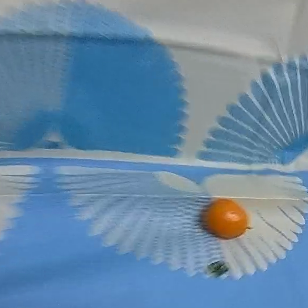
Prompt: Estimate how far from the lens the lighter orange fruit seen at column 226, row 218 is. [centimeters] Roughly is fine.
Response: 36 centimeters

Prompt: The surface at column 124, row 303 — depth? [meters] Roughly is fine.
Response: 0.30 meters

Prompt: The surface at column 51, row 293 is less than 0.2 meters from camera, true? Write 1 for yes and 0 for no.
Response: 0

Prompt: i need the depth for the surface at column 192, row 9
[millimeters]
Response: 345 millimeters

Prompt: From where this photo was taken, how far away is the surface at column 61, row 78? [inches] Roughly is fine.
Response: 14 inches

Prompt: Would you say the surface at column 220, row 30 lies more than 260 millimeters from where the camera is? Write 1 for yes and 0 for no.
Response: 1

